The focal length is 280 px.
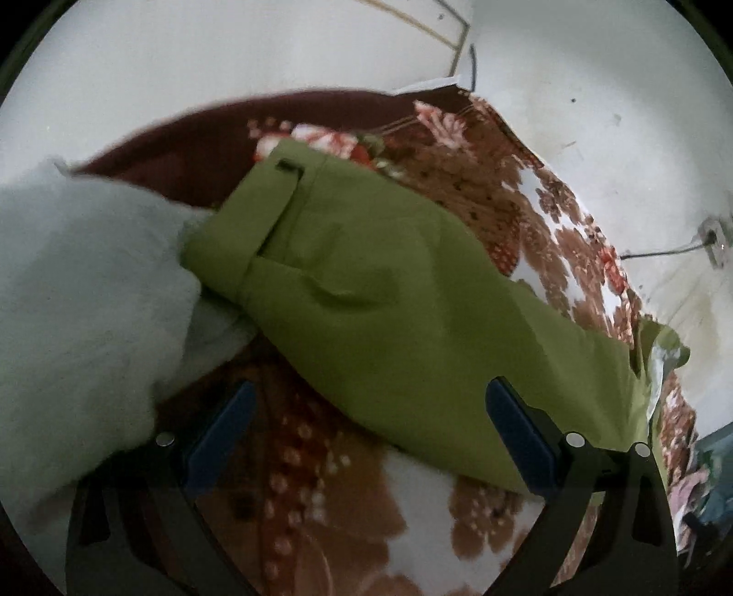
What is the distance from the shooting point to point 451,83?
56.7 cm

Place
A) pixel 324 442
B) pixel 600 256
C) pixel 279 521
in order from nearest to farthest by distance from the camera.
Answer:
pixel 279 521
pixel 324 442
pixel 600 256

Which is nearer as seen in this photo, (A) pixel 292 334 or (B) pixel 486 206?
(A) pixel 292 334

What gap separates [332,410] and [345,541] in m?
0.078

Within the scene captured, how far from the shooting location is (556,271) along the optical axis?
41.0cm

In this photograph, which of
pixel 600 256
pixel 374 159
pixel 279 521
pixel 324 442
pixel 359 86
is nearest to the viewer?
pixel 279 521

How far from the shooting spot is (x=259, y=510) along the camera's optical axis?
0.331ft

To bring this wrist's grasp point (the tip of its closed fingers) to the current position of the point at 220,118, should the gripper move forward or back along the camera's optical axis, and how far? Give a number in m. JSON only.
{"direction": "forward", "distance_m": 0.038}

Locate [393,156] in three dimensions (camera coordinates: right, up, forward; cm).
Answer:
(2.4, 16.4, 28.6)

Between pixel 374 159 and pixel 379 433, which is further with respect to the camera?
pixel 374 159

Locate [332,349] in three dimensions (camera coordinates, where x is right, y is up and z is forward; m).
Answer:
(-0.021, -0.025, 0.148)

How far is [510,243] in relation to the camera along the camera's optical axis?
0.347 metres

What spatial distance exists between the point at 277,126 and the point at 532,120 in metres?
0.740

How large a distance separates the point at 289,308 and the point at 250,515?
109 mm

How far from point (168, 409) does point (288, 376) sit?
0.223 ft

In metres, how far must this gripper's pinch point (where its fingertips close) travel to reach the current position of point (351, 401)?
0.027

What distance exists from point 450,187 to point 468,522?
350 mm

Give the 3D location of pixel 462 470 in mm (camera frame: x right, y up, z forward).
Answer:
(61, -111, 157)

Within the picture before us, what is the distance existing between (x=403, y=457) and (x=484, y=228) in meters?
0.283

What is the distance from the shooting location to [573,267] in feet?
1.547

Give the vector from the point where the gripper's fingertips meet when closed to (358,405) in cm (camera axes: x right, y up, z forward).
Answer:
(-0.7, -2.1, 1.6)

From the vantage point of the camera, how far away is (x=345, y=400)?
14.6 cm

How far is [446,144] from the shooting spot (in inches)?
14.98

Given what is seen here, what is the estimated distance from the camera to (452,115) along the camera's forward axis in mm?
456

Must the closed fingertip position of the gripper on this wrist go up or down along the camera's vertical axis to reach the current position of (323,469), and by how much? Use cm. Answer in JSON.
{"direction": "down", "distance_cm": 5.3}

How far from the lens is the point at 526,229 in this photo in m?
0.403

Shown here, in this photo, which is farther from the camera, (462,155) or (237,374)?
(462,155)
